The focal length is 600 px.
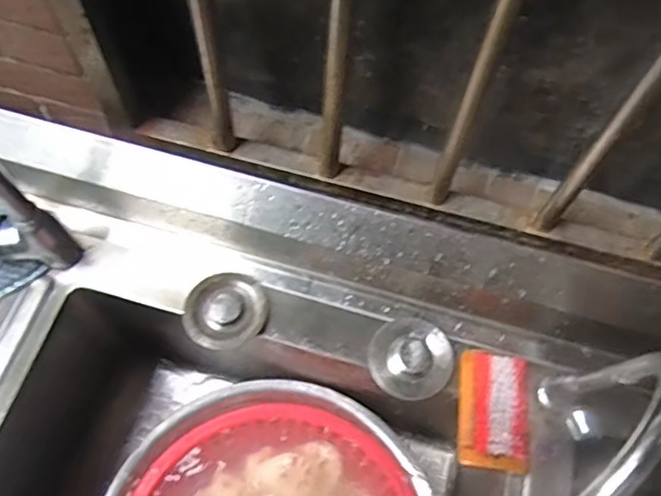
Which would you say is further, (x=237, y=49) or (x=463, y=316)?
(x=463, y=316)

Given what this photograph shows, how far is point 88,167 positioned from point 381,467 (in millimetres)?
472

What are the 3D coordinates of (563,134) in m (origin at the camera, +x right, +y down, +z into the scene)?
(0.209, -0.102, 0.537)

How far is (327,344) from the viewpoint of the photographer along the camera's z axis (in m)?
0.630

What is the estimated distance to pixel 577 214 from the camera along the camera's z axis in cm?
62.5

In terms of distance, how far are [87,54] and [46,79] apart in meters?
0.084

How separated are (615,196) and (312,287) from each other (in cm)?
32.1

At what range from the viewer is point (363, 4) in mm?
463

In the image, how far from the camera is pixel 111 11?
501 mm

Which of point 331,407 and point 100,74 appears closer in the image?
point 100,74

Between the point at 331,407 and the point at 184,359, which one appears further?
the point at 184,359

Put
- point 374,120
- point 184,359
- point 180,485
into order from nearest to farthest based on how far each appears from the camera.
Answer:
point 374,120
point 180,485
point 184,359

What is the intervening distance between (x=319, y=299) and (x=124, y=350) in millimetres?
289

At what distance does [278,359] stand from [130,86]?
0.356 meters

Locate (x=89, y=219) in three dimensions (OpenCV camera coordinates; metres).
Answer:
(-0.320, -0.038, 0.800)

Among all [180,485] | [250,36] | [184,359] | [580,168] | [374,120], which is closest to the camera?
[580,168]

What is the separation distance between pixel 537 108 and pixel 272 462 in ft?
1.622

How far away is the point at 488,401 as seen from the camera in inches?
23.04

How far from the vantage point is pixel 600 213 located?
619 mm

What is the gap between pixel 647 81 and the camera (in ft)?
1.314

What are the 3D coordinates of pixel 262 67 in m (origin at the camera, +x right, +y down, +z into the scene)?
(-0.067, -0.177, 0.587)

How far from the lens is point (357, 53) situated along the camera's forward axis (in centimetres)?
52.7

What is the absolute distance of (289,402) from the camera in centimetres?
74.3
